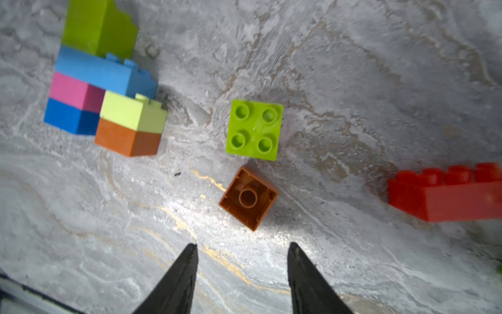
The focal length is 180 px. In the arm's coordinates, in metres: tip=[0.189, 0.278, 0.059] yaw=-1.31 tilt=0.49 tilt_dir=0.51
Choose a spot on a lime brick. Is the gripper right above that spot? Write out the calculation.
Lime brick: at (254, 130)
Spot straight below the gripper: (250, 231)
Gap right in the image ≈ 0.003 m
Gap up in the image ≈ 0.063 m
Image right, in the arm's axes = (cos(yaw), sin(yaw)) = (cos(-1.31), sin(-1.31)) = (0.258, -0.966)
Image up, in the arm's axes = (-sin(yaw), cos(yaw)) = (0.966, 0.258)
Move = gap right * image right + gap up * image up = 0.003 * (0.258, -0.966) + 0.063 * (0.966, 0.258) = (0.062, 0.013) m
New position = tip + move = (0.189, 0.278) + (0.062, 0.013) = (0.251, 0.291) m
Length of the move = sqrt(0.062^2 + 0.013^2) = 0.063 m
Lined up (within 0.02 m)? 0.063 >= 0.02, so no
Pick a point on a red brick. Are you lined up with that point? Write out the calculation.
Red brick: at (445, 195)
Spot straight below the gripper: (250, 231)
Gap right in the image ≈ 0.112 m
Gap up in the image ≈ 0.029 m
Image right, in the arm's axes = (cos(yaw), sin(yaw)) = (cos(-1.31), sin(-1.31)) = (0.258, -0.966)
Image up, in the arm's axes = (-sin(yaw), cos(yaw)) = (0.966, 0.258)
Move = gap right * image right + gap up * image up = 0.112 * (0.258, -0.966) + 0.029 * (0.966, 0.258) = (0.057, -0.101) m
New position = tip + move = (0.189, 0.278) + (0.057, -0.101) = (0.246, 0.177) m
Length of the move = sqrt(0.057^2 + (-0.101)^2) = 0.116 m
Lined up (within 0.02 m)? 0.116 >= 0.02, so no
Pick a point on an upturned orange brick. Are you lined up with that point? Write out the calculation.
Upturned orange brick: at (249, 198)
Spot straight below the gripper: (250, 231)
Gap right in the image ≈ -0.002 m
Gap up in the image ≈ 0.020 m
Image right, in the arm's axes = (cos(yaw), sin(yaw)) = (cos(-1.31), sin(-1.31)) = (0.258, -0.966)
Image up, in the arm's axes = (-sin(yaw), cos(yaw)) = (0.966, 0.258)
Move = gap right * image right + gap up * image up = -0.002 * (0.258, -0.966) + 0.020 * (0.966, 0.258) = (0.019, 0.007) m
New position = tip + move = (0.189, 0.278) + (0.019, 0.007) = (0.208, 0.285) m
Length of the move = sqrt(0.019^2 + 0.007^2) = 0.02025 m
Lined up (within 0.02 m)? 0.02025 >= 0.02, so no
